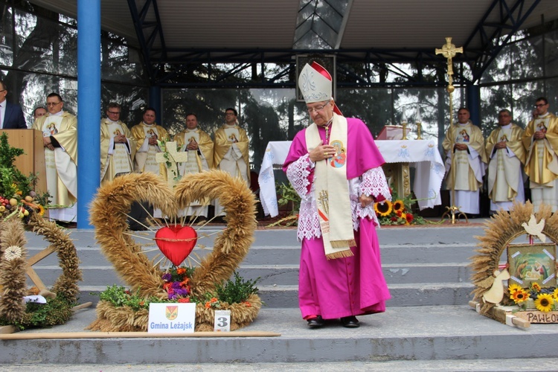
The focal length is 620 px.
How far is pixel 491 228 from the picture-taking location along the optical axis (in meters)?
5.00

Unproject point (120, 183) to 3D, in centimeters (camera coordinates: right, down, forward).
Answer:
(-122, -2, 477)

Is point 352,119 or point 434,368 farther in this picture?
point 352,119

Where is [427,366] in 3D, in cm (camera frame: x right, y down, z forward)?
(98, 119, 408)

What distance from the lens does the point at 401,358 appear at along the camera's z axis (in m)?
4.21

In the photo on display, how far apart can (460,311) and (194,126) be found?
23.0 ft

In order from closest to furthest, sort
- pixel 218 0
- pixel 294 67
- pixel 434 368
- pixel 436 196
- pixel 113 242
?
1. pixel 434 368
2. pixel 113 242
3. pixel 436 196
4. pixel 218 0
5. pixel 294 67

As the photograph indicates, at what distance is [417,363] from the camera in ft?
13.6

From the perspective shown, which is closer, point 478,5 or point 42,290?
point 42,290

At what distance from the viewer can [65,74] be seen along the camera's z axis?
11102 millimetres

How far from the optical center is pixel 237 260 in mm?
4836

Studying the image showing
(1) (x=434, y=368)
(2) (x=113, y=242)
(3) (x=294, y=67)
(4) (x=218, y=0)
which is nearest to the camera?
(1) (x=434, y=368)

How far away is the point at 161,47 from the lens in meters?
12.8

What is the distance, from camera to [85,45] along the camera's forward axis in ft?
24.8

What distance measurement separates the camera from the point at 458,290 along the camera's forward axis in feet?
18.3

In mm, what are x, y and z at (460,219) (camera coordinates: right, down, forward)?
(2925, 544, 9945)

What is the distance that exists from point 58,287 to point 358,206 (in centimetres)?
254

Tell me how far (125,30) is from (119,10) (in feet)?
2.21

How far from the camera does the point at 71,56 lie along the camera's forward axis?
1124cm

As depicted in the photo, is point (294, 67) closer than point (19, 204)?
No

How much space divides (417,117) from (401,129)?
13.4 ft

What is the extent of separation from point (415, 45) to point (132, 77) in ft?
19.5

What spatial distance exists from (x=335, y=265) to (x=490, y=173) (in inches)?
275
